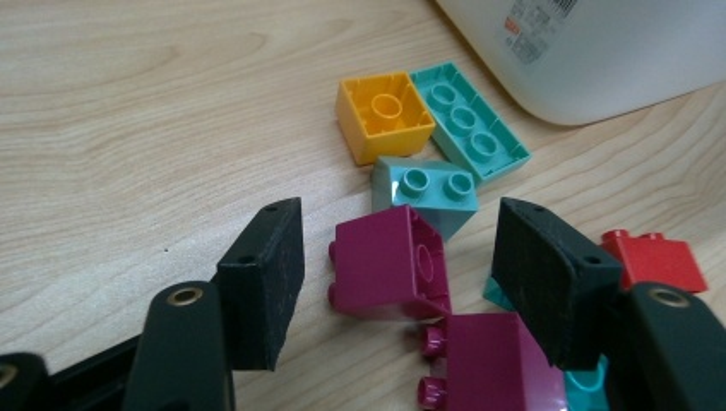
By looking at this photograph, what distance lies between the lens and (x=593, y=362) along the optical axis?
0.072 meters

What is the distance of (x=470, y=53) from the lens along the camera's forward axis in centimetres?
21.6

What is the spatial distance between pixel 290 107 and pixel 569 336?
14.3 cm

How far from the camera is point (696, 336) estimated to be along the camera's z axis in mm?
55

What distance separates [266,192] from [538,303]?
0.106 m

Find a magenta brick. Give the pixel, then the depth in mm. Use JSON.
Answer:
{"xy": [389, 264], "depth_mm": 116}

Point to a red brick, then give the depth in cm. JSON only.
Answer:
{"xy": [654, 261], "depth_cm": 13.2}

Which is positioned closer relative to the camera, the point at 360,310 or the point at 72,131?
the point at 360,310

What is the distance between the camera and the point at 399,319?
0.130m

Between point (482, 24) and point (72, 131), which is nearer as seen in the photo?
point (72, 131)

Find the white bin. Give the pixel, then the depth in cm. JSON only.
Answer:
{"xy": [600, 52], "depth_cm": 15.0}

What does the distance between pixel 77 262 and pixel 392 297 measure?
0.343ft

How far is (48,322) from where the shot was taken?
113 mm

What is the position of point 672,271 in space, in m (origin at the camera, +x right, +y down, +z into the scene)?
(0.110, 0.023, 0.131)

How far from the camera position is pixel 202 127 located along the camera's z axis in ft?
0.514

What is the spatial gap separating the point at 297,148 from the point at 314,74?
4.6 cm

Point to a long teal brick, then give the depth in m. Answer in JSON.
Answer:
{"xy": [466, 120], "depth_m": 0.179}

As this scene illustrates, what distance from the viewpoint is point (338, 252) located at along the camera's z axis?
0.128 metres

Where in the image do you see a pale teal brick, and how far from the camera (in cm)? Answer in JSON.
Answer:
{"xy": [428, 194], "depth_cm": 12.9}

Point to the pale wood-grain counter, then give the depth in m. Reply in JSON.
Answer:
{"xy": [129, 110], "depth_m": 0.153}

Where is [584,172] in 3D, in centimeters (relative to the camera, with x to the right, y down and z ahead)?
(11.4, -1.8, 19.0)

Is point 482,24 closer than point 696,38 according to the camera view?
No

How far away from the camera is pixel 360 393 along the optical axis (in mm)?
122
